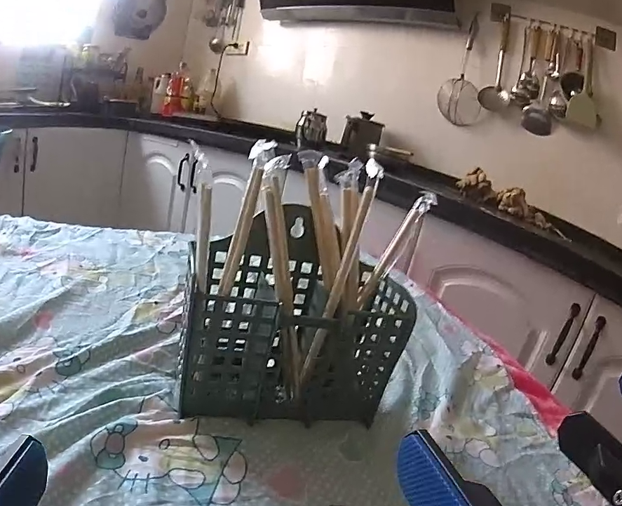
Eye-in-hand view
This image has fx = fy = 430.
Which lies at a shorter distance from the camera: the dark green slotted utensil caddy located at 291,344 or the surface at 184,12?
A) the dark green slotted utensil caddy located at 291,344 B) the surface at 184,12
A
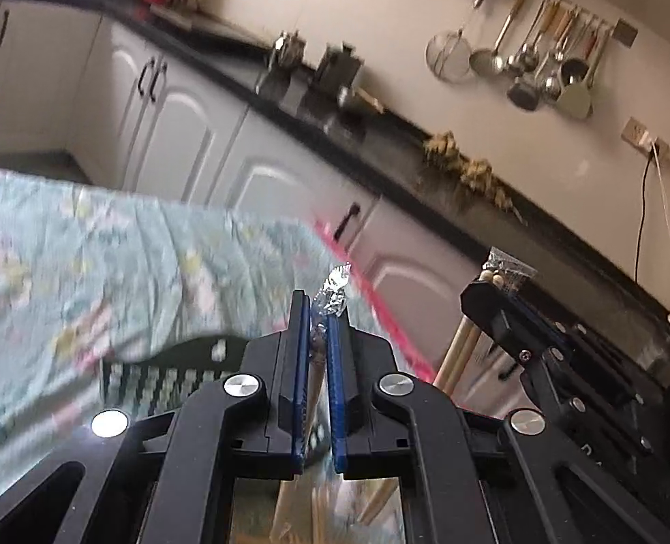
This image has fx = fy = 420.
Which lies at a shorter distance from the camera: the slotted basket located at 148,374 or the surface at 49,9?
A) the surface at 49,9 B) the slotted basket located at 148,374
B
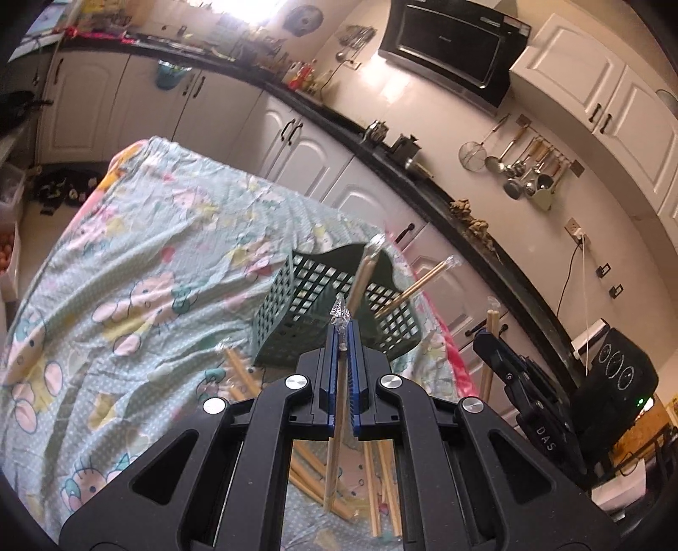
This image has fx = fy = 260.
Which lies at a shorter distance from the camera: the green basket located at 296,313 or the surface at 326,62?
A) the green basket located at 296,313 B) the surface at 326,62
A
